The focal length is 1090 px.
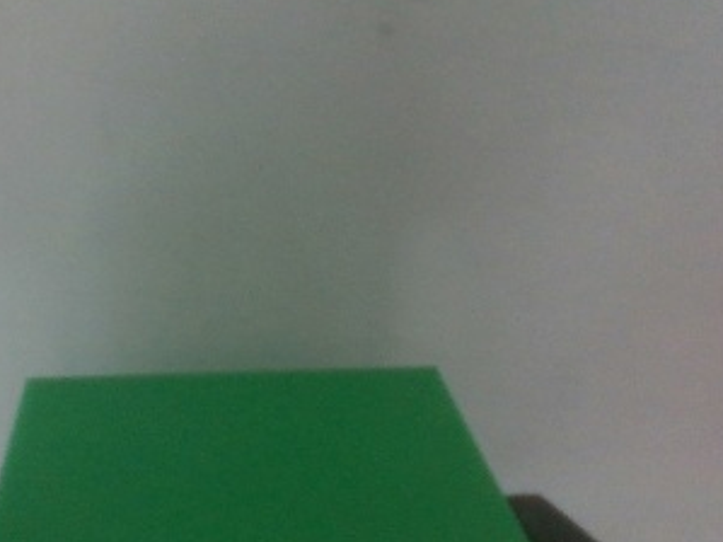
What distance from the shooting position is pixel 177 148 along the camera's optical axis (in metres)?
0.134

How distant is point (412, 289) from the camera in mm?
147

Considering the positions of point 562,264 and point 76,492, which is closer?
point 76,492

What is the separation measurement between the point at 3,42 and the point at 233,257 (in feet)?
0.127

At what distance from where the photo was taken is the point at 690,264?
0.155 m

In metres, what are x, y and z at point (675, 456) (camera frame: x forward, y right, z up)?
(0.166, 0.045, -0.027)

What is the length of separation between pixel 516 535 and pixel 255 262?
2.02 inches

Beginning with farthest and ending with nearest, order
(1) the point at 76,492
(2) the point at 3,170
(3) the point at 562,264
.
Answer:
(3) the point at 562,264, (2) the point at 3,170, (1) the point at 76,492

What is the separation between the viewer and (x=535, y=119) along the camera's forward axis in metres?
0.142

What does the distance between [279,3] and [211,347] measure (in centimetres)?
4.5

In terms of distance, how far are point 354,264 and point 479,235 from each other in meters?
0.017

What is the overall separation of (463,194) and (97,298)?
0.049 meters

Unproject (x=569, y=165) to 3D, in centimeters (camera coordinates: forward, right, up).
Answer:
(14.6, 2.6, 1.3)

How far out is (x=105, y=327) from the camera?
140 millimetres

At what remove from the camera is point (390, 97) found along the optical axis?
0.450 ft

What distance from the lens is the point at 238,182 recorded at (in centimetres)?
13.7

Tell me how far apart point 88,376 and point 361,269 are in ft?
0.127

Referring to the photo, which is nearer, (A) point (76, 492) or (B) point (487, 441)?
(A) point (76, 492)

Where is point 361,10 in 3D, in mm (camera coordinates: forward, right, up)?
(132, 0, 31)

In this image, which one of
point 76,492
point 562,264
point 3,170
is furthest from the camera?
point 562,264

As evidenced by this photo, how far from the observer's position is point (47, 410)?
125 mm

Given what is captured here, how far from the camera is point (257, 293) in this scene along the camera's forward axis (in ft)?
0.469

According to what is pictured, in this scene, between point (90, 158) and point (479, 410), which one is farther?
point (479, 410)
